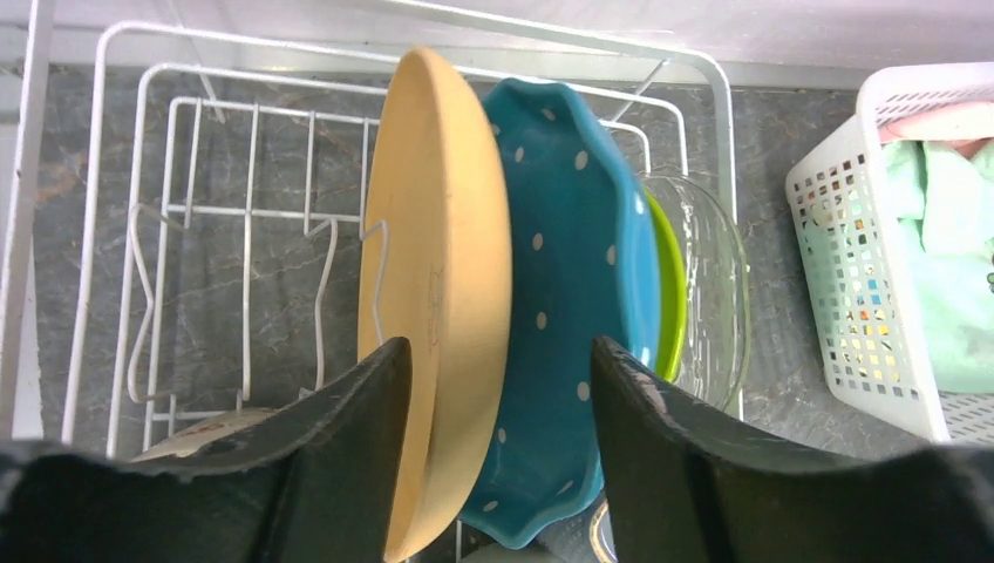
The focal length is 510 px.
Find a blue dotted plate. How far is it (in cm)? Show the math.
Pixel: (574, 293)
Edges: (555, 521), (577, 94)
Size in pixels = √((577 − 555)² + (521 − 94)²) = 428 px
True size ≈ 14.8 cm
Depth = focal length × true size ÷ size in pixels = 510 × 14.8 ÷ 428 = 17.6 cm
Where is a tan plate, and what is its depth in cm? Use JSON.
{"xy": [440, 270], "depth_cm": 12.9}
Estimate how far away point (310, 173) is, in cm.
31.1
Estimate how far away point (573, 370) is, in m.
0.167
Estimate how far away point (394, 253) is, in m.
0.238
